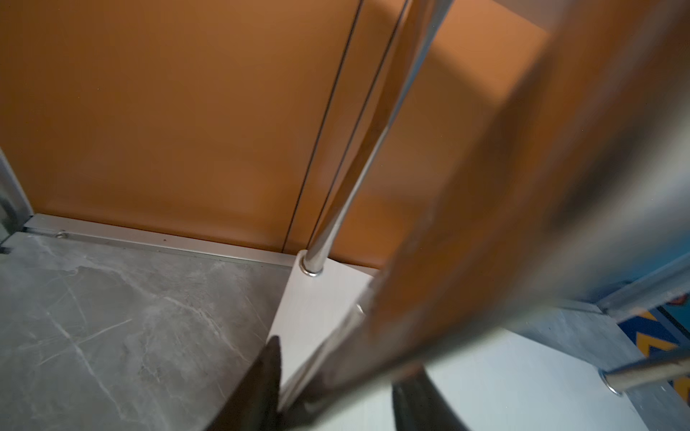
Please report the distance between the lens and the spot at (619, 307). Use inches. Looks like 23.9 inches.
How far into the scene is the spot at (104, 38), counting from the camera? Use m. 0.208 metres.
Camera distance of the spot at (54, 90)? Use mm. 229 millimetres, roughly.
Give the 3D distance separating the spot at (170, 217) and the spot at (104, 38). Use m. Looks like 0.197 metres.
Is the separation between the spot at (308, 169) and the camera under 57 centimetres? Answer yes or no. Yes.
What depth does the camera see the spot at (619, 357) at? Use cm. Roughly 48.9 centimetres.
